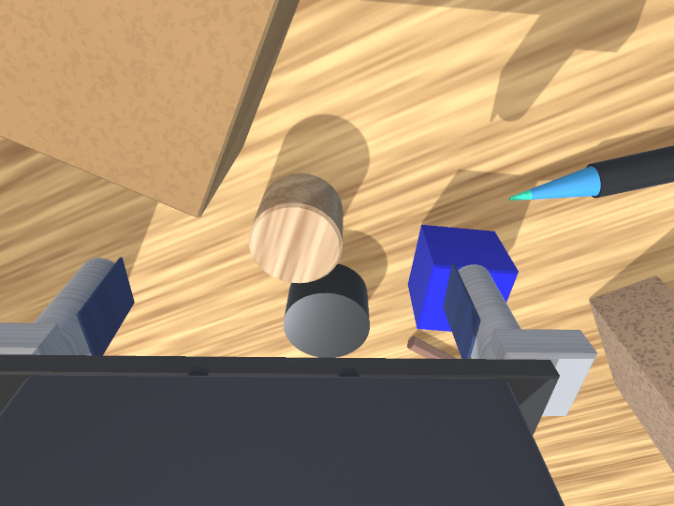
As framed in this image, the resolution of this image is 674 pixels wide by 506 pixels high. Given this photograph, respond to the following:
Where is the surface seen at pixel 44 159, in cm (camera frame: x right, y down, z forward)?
(-12.8, -4.1, 18.7)

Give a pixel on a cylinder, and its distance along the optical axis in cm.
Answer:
[298, 229], 16.7 cm

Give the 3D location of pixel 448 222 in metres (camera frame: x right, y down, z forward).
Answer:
(0.053, -0.014, 0.201)

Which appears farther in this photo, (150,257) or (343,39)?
(150,257)

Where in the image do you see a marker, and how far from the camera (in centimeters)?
[609,177], 17.3 centimeters

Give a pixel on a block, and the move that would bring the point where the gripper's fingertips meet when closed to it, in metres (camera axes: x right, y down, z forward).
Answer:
(437, 267), offset (0.056, -0.004, 0.028)

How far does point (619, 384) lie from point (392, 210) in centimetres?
17.2

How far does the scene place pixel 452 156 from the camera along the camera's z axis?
0.184m

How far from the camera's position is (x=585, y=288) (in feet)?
0.723

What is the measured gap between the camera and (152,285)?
224 mm

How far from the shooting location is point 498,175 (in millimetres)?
188

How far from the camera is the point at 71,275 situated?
22.1 cm

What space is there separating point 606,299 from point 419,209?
110 millimetres

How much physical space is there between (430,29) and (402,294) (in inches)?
4.87

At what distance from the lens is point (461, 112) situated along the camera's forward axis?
174 mm

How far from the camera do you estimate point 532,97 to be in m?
0.170

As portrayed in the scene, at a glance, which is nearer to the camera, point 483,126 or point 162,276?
point 483,126

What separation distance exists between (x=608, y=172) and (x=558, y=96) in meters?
0.037

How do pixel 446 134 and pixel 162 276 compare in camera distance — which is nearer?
pixel 446 134

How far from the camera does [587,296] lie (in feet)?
0.732
